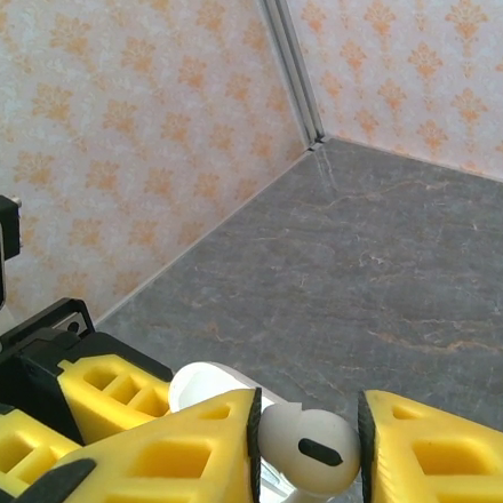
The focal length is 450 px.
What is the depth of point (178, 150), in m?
0.77
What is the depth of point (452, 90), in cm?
65.6
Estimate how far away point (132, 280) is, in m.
0.79
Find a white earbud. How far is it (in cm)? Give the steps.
Position in the image: (311, 446)
Opposite edges: (268, 462), (359, 462)
Span in pixels = 359 - 268 = 91 px
True span ≈ 1.8 cm
Depth = focal length * true span / span in pixels = 450 * 1.8 / 91 = 8.9 cm
